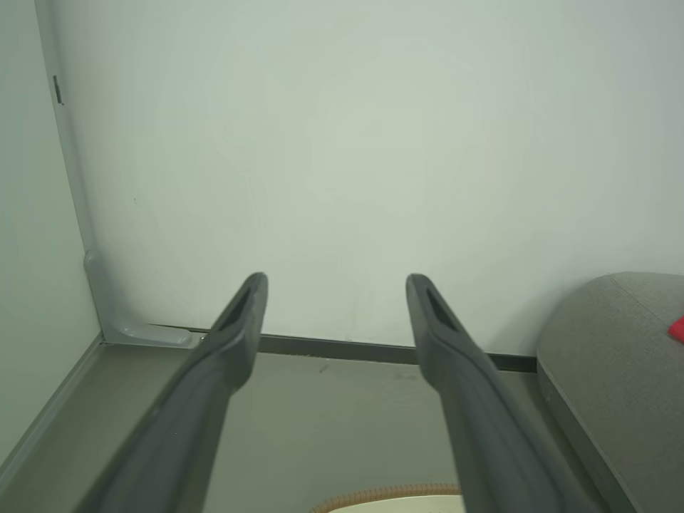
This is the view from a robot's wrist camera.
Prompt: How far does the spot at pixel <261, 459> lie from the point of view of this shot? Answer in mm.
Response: 550 mm.

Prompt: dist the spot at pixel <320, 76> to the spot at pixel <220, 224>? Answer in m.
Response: 0.292 m.

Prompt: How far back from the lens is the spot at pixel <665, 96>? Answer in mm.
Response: 529 mm.

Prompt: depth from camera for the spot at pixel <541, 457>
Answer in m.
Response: 0.061 m.

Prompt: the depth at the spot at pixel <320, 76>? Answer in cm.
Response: 51.0 cm.

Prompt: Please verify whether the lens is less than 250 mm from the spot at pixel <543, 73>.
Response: No.

